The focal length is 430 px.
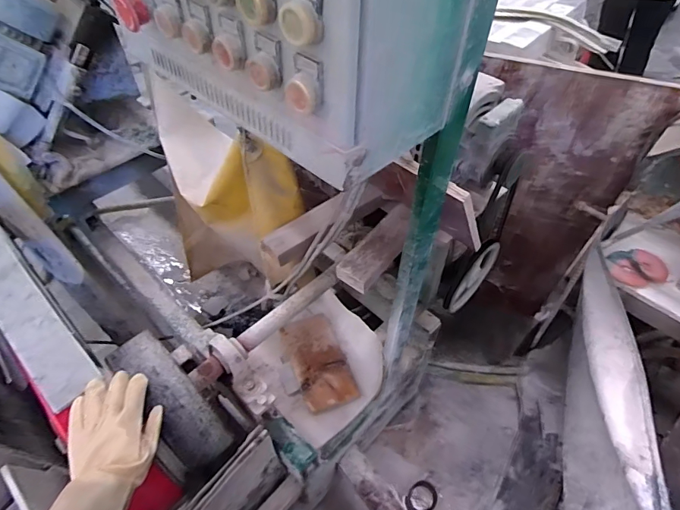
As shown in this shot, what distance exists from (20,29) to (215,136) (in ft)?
1.346

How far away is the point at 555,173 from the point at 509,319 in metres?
0.629

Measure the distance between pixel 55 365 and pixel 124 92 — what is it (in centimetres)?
79.9

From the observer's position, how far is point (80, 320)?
1.371 m

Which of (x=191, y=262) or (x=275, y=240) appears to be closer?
(x=275, y=240)

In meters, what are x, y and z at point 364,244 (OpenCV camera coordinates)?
(0.051, -0.021, 0.872)

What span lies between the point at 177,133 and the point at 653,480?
116.1 centimetres

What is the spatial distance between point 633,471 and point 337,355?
611 mm

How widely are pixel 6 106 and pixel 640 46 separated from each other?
105.64 inches

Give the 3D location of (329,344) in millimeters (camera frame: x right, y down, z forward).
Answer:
(-23, 221, 1062)

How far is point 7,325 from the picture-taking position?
688mm

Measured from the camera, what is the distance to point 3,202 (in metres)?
0.883

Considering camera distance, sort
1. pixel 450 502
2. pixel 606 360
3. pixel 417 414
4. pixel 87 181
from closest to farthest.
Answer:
pixel 606 360 < pixel 87 181 < pixel 450 502 < pixel 417 414

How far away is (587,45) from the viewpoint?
135.9 centimetres

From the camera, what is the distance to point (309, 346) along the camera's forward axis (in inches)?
41.19

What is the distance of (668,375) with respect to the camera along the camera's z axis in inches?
58.36

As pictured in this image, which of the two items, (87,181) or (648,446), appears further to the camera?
(87,181)

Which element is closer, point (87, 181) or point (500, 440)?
point (87, 181)

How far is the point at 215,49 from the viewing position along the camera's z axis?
413mm

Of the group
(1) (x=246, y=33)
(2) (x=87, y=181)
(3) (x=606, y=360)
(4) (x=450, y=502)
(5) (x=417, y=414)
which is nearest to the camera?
(1) (x=246, y=33)

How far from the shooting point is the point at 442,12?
0.369m

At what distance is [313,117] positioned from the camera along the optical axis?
37.8 centimetres

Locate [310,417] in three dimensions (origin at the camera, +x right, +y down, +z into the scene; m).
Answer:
(-0.064, 0.356, 0.951)
